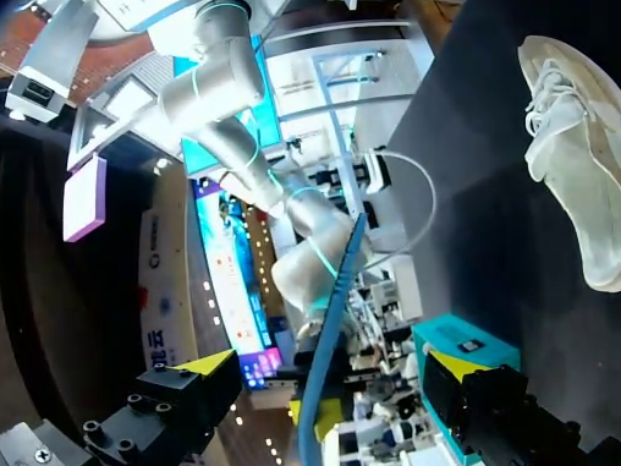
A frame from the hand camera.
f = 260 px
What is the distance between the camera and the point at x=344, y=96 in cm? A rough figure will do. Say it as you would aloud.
Three hundred forty-one centimetres
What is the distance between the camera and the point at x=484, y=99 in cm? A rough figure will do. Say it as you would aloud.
Thirty-three centimetres
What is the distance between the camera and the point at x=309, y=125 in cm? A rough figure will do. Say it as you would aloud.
Three hundred ninety-nine centimetres
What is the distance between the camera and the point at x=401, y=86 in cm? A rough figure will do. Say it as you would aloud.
Two hundred twelve centimetres
